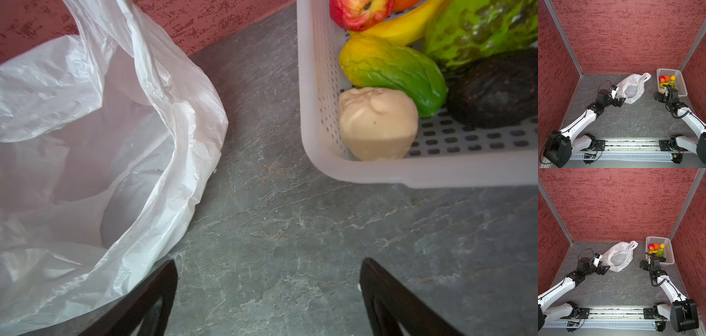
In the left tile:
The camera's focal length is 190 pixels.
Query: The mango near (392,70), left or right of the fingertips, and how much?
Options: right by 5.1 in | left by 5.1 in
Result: right by 5.1 in
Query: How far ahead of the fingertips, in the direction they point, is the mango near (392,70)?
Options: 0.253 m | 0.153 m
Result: 0.153 m
